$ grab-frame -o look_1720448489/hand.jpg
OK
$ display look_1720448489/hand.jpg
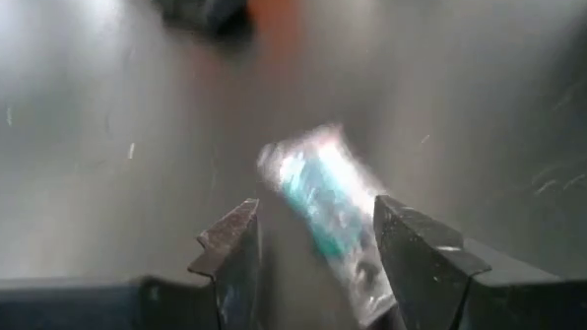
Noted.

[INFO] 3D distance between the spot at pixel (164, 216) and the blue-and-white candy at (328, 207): 0.071 meters
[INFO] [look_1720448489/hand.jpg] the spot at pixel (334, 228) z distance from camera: 0.131 meters
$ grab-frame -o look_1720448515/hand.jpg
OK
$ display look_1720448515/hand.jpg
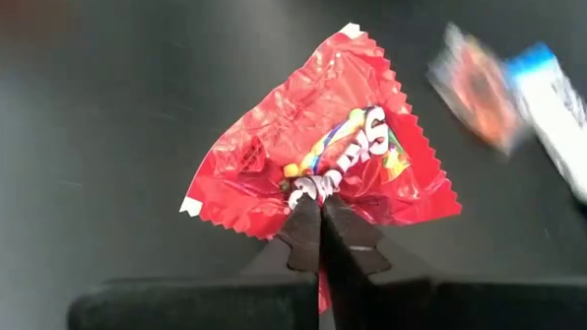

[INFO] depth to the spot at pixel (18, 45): 0.189 meters
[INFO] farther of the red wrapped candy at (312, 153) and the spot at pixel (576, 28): the spot at pixel (576, 28)
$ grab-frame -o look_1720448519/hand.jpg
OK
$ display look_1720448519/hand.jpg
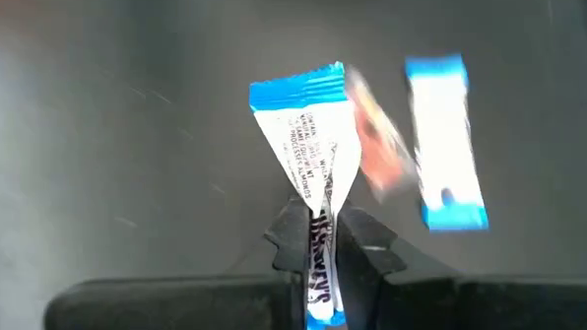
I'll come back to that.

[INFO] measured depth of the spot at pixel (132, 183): 0.199 meters
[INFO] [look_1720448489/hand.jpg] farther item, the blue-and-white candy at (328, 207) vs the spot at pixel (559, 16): the spot at pixel (559, 16)
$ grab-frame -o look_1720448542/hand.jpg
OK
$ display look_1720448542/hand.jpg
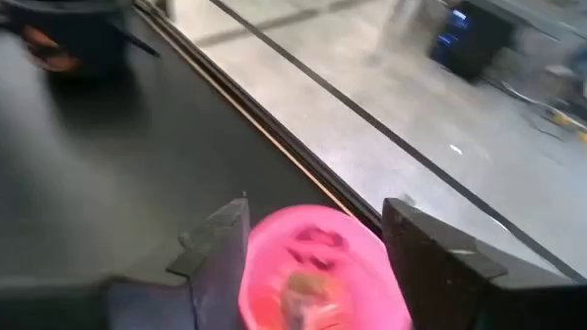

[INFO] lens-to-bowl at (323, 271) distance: 0.365 meters
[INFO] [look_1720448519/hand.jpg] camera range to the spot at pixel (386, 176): 0.191 meters
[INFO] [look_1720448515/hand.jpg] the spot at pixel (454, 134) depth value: 0.185 meters
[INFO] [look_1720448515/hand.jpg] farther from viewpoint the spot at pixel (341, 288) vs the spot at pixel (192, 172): the spot at pixel (192, 172)
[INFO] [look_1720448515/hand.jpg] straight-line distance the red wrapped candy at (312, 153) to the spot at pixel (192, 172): 0.093 meters
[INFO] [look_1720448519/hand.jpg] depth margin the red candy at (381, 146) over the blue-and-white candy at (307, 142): 0.086 meters
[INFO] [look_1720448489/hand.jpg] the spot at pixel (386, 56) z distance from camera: 0.184 meters
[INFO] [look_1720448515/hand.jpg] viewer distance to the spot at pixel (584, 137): 0.175 meters
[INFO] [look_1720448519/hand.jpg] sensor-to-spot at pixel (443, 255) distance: 0.189 meters
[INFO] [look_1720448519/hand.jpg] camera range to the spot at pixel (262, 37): 0.198 meters
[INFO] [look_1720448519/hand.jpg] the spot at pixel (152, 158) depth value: 0.198 meters
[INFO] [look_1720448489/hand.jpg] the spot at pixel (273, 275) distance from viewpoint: 0.124 meters
